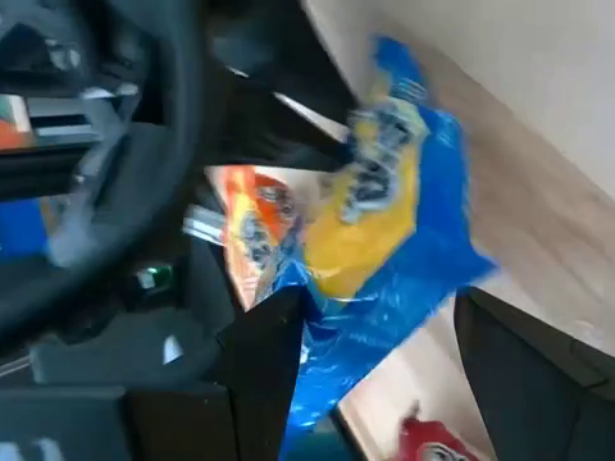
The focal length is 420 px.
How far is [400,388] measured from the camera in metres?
0.22

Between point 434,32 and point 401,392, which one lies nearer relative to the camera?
point 434,32

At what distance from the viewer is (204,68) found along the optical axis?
0.341 feet

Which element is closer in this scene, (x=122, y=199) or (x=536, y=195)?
(x=122, y=199)

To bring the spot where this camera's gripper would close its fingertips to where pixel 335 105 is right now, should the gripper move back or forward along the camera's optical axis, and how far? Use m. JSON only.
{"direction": "forward", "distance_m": 0.058}

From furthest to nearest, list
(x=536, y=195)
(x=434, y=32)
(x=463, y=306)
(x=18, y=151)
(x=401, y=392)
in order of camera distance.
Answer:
(x=18, y=151) > (x=401, y=392) > (x=434, y=32) > (x=536, y=195) > (x=463, y=306)

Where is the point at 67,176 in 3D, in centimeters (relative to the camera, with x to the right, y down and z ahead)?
(-20.9, -4.8, 37.5)

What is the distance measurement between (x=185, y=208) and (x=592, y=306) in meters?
0.13

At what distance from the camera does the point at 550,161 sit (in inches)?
4.99

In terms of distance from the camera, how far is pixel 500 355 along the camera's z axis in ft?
0.25

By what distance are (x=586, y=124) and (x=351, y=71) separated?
0.11 metres

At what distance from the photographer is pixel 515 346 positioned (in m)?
0.07

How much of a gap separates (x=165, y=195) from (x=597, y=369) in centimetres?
9.3

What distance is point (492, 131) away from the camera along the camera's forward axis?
0.467ft

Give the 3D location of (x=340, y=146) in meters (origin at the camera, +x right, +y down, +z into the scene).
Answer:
(0.013, -0.033, 0.161)

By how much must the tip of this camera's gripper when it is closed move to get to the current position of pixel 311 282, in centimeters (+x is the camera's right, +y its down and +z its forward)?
(-1.9, -0.5, 0.2)

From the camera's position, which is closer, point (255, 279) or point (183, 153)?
point (183, 153)

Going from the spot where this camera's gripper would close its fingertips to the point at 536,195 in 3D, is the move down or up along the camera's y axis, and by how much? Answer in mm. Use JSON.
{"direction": "up", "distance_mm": 31}

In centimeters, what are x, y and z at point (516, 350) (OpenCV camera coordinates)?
(3.7, 2.1, 7.0)

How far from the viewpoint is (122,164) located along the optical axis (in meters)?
0.10

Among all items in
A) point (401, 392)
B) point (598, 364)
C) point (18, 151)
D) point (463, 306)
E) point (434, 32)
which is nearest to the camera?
point (598, 364)

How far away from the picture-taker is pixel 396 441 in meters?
0.23

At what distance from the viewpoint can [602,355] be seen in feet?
0.21

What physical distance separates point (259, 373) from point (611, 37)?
0.12 m

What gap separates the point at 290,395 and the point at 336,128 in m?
0.13

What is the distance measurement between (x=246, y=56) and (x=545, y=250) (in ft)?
0.39

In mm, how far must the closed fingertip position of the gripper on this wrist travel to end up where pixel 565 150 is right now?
77
